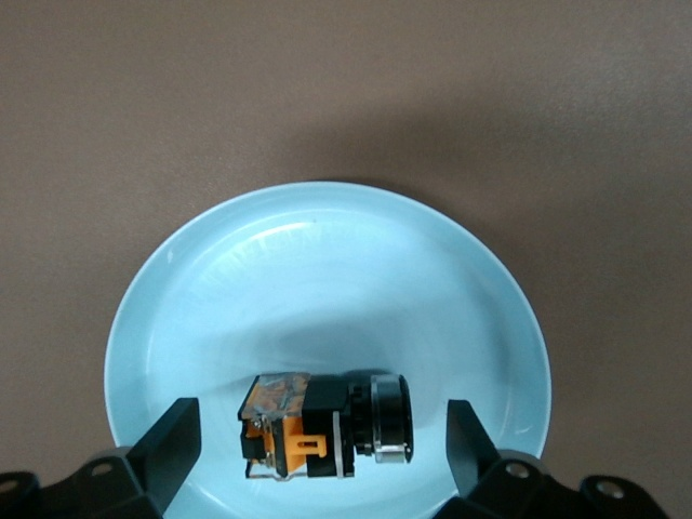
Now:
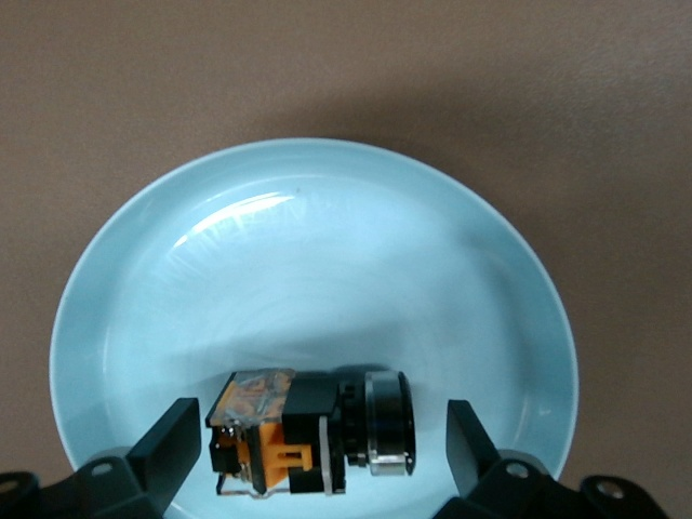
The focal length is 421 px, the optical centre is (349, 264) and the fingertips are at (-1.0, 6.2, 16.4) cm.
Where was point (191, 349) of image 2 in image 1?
[222, 355]
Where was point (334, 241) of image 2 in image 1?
[344, 264]
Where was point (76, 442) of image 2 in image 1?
[123, 435]
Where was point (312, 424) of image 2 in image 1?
[327, 418]
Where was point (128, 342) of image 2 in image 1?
[168, 350]
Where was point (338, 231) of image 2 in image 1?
[348, 255]
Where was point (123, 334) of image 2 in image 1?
[164, 343]
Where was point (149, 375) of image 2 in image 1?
[185, 377]
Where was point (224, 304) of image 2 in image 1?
[250, 316]
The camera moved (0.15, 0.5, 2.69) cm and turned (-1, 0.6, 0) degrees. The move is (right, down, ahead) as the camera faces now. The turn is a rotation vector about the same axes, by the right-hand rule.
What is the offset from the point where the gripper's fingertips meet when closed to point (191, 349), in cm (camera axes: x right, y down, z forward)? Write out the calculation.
In image 1: (222, 355)
Lens distortion: small
Corrected for the turn = (222, 355) rotated by (1, -0.6, 0) degrees = (218, 348)
Parallax in x = 218 - 191 = 27 px
Pixels from centre = 218 - 349 = -131 px
Depth = (focal length * move right - pixels from centre * move ahead) / parallax = (421 * 0.15 - (-131) * 2.69) / 27 = (63.15 - (-352.39)) / 27 = 415.54 / 27 = 15.4 cm
Right of the camera = (x - centre x) * depth / focal length = (191 - 349) * 15.4 / 421 = -5.8 cm
Down from the camera = (y - centre y) * depth / focal length = (349 - 264) * 15.4 / 421 = 3.1 cm
Offset = (right, down, depth) - fingertips = (-5.8, 3.1, 15.4) - (-1.0, 6.2, 16.4) = (-4.8, -3.1, -1.0) cm
Between the fingers? no
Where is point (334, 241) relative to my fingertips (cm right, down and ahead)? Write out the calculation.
In image 1: (344, 264)
Lens distortion: small
Corrected for the turn = (344, 264) rotated by (1, -0.6, 0) degrees = (340, 257)
Parallax in y = 257 - 241 = 16 px
Pixels from centre = 257 - 264 = -7 px
Depth = (focal length * move down - pixels from centre * move ahead) / parallax = (421 * 0.5 - (-7) * 2.69) / 16 = (210.5 - (-18.83)) / 16 = 229.33 / 16 = 14.3 cm
Right of the camera = (x - centre x) * depth / focal length = (334 - 349) * 14.3 / 421 = -0.5 cm
Down from the camera = (y - centre y) * depth / focal length = (241 - 264) * 14.3 / 421 = -0.8 cm
Offset = (right, down, depth) - fingertips = (-0.5, -0.8, 14.3) - (-1.0, 6.2, 16.4) = (0.5, -7.0, -2.1) cm
Between the fingers? no
